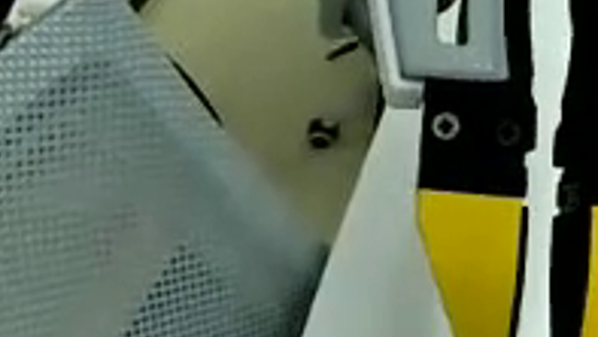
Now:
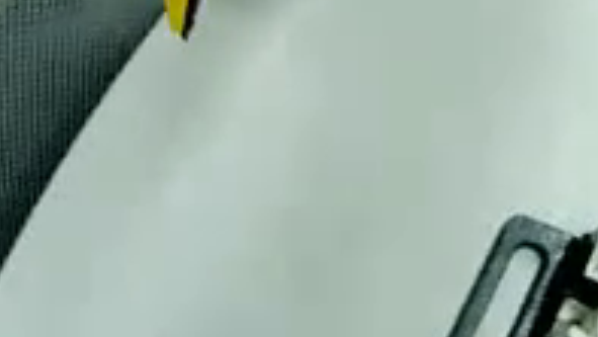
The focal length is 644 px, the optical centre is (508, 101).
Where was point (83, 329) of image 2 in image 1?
out of view
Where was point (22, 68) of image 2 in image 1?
out of view
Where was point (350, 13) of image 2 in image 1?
hidden
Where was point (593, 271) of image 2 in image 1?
out of view
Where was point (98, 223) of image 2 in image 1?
out of view
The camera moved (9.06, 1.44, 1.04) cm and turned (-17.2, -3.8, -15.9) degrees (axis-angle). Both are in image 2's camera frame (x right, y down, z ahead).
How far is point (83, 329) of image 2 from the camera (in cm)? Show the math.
In image 1: out of view, so can't triangulate
Estimated depth ≈ 20.6 cm
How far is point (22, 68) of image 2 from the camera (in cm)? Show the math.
In image 1: out of view, so can't triangulate
Estimated depth ≈ 23.2 cm
